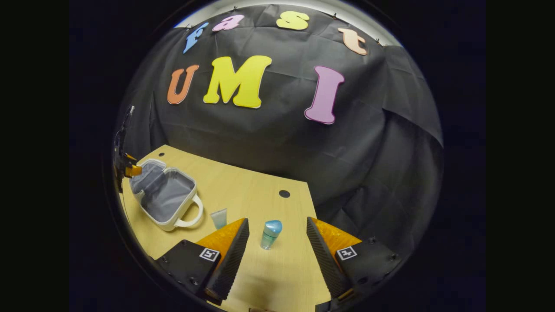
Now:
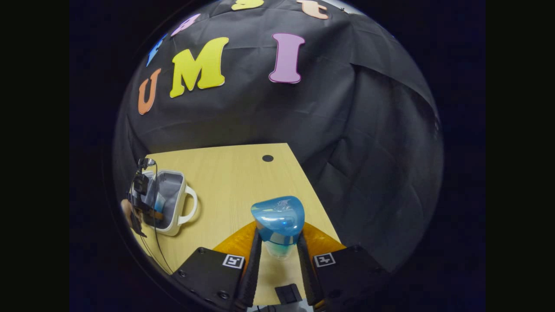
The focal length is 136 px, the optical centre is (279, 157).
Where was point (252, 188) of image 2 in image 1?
[257, 218]
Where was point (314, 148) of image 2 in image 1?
[332, 193]
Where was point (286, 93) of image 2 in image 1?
[318, 132]
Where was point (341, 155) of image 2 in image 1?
[355, 202]
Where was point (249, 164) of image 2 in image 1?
[264, 193]
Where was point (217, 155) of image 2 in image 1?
[234, 177]
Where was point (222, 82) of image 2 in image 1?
[257, 105]
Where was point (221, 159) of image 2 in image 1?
[237, 182]
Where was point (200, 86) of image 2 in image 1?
[235, 102]
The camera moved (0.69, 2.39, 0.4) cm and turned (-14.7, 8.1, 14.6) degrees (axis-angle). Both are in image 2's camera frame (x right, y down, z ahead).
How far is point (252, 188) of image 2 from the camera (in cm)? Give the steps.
Same point in image 1: (257, 218)
Lens distortion: too large to triangulate
Estimated depth ≈ 47.3 cm
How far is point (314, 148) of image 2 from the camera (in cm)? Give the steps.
Same point in image 1: (332, 193)
Lens distortion: too large to triangulate
Estimated depth ≈ 85.0 cm
